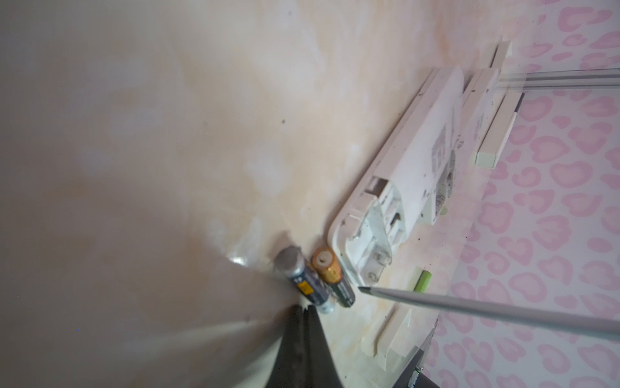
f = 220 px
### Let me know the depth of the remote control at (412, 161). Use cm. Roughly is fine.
It's about 10 centimeters away.

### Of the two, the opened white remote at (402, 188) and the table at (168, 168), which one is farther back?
the opened white remote

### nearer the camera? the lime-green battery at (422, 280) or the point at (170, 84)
The point at (170, 84) is in front.

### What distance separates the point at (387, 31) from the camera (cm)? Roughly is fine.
The depth is 9 centimeters.

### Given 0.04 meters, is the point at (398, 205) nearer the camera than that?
no

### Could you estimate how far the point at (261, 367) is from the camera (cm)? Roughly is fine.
Somewhere near 9 centimeters.

